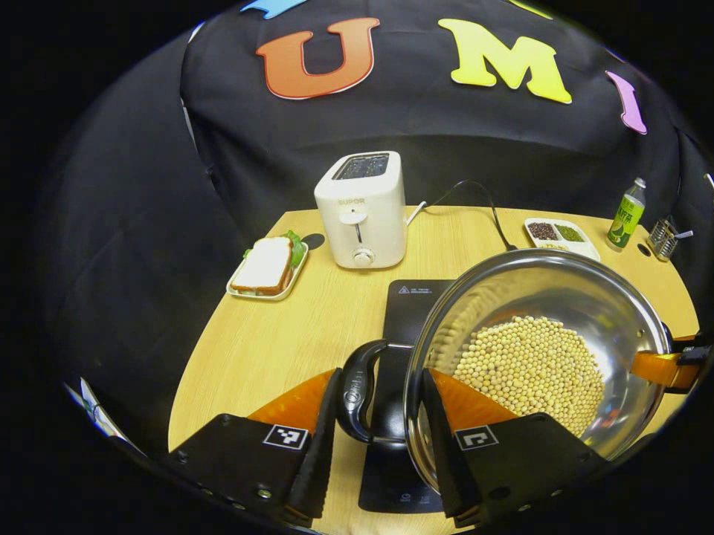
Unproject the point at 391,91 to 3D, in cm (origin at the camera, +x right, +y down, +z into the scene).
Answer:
(5.6, -43.6, 37.9)

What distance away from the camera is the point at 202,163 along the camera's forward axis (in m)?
0.504

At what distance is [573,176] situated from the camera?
0.400m

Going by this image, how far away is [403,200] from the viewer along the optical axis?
37.0cm

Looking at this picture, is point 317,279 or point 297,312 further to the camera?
point 317,279

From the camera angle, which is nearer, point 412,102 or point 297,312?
point 297,312

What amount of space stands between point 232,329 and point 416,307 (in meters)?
0.281

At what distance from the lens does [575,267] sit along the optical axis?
0.503 feet

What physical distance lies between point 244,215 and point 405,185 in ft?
1.577

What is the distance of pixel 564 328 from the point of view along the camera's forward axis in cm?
17.1

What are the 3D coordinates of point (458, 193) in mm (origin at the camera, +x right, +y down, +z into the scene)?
(245, -211, 523)

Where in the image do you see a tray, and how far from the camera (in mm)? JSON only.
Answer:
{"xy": [239, 291], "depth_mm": 363}

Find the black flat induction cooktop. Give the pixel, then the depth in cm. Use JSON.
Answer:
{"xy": [410, 296], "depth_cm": 27.5}

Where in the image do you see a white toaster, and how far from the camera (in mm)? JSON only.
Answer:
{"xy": [362, 212], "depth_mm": 301}

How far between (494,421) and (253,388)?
284 mm

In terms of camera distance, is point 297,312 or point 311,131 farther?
point 311,131

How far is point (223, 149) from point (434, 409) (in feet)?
2.391

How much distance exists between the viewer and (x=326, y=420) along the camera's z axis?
0.272ft

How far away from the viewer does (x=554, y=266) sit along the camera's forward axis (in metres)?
0.162

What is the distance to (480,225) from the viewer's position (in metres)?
0.434

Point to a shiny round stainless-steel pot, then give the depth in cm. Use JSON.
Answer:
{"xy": [547, 349], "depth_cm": 15.9}
